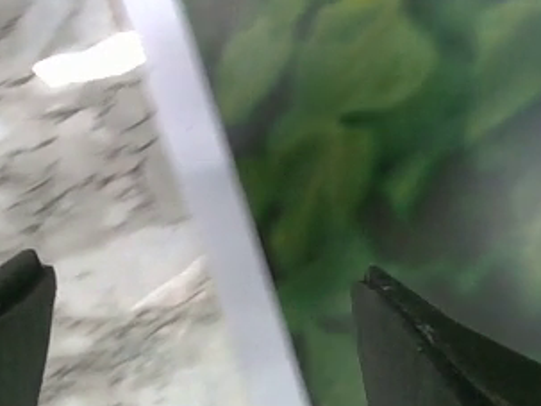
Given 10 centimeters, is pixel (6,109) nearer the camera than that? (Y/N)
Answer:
N.
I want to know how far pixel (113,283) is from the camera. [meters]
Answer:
Looks like 0.222 meters.
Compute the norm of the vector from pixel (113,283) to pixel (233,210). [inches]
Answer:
Best guess: 1.9 inches.
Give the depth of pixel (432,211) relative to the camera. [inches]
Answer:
Maybe 7.8 inches.
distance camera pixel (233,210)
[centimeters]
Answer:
The camera is 20.6 centimeters from pixel (233,210).
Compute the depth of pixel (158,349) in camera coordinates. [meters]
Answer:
About 0.226 meters.
